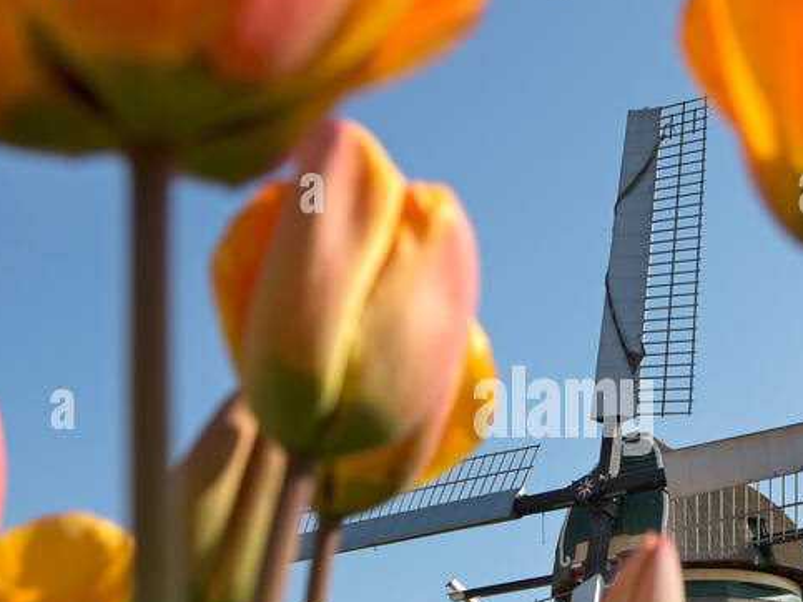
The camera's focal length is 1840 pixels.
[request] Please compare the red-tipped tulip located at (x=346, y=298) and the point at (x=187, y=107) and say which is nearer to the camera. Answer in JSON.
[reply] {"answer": "point at (x=187, y=107)"}
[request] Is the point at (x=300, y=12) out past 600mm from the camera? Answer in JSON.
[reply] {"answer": false}
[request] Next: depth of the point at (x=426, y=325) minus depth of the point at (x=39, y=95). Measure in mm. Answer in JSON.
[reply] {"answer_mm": 73}
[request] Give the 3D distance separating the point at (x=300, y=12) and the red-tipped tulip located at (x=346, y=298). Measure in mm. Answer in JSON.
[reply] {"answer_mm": 67}
